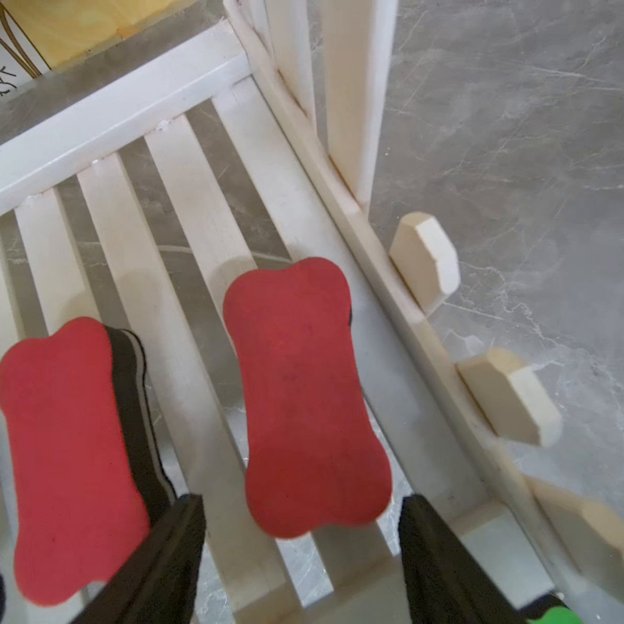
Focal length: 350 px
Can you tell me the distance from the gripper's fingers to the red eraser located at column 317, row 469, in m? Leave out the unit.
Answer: 0.014
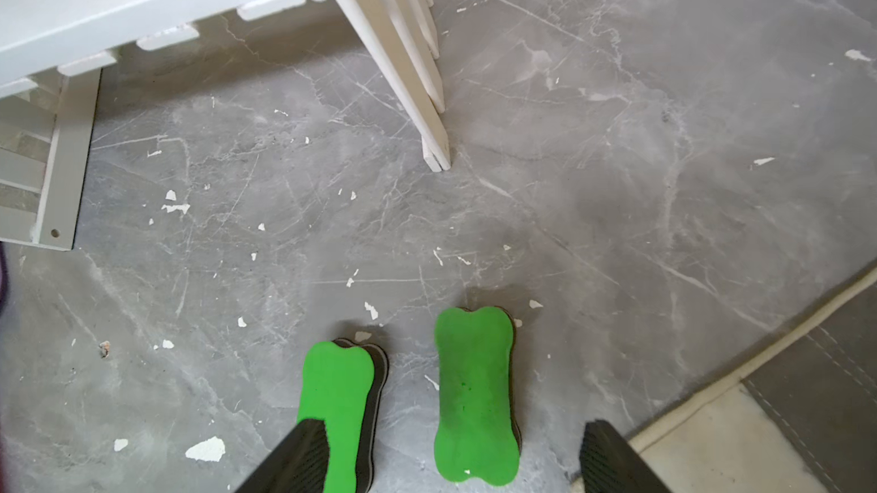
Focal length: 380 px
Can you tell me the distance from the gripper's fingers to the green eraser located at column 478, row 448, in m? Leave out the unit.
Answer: 0.088
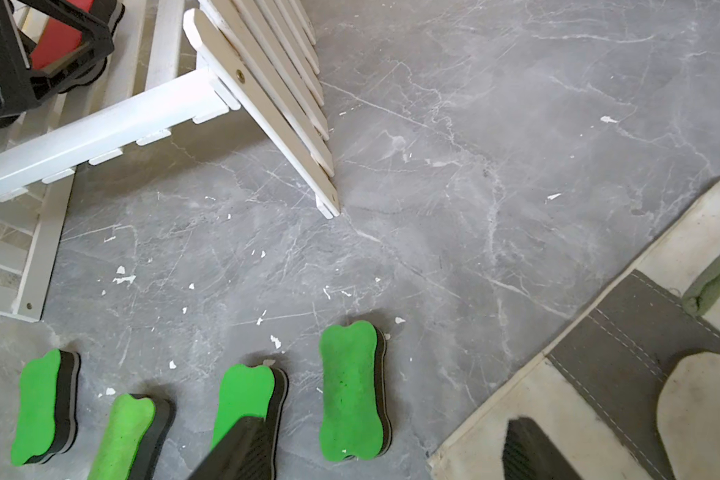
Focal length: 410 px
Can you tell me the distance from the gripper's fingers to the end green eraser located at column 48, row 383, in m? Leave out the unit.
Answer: 0.337
